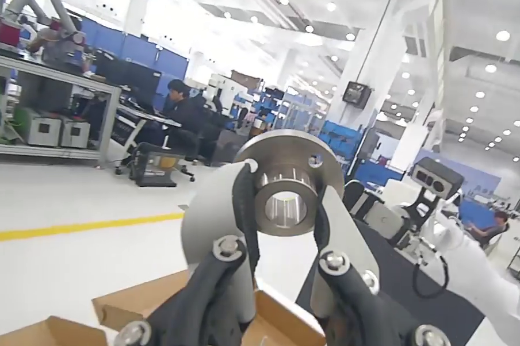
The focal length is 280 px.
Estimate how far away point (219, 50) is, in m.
7.225
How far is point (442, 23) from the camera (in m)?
6.062
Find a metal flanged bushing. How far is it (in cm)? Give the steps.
Pixel: (297, 164)
Edges: (277, 130), (309, 230)
Apparent size = √((309 - 277)² + (230 - 130)²) = 105 px
Actual size ≈ 5.2 cm
Distance from the camera = focal length × actual size / apparent size = 280 × 5.2 / 105 = 13.9 cm
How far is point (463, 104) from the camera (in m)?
7.433
